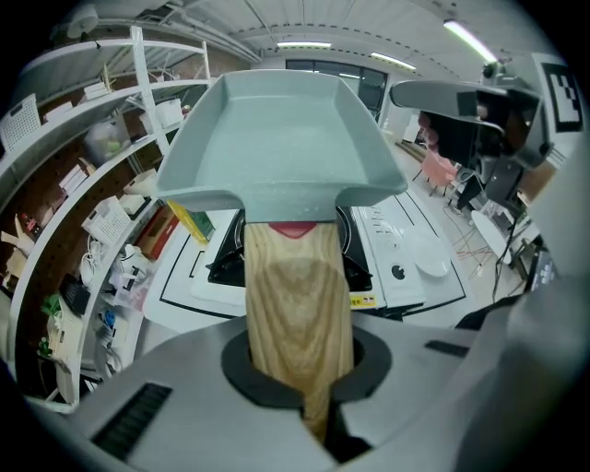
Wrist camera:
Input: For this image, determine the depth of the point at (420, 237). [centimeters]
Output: It's about 31.6 centimetres away.
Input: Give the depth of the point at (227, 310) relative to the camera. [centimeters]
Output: Close to 21.4 centimetres.
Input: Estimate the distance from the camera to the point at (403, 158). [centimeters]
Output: I'd say 305.8 centimetres.
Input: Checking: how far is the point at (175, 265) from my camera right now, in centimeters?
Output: It's about 26.9 centimetres away.
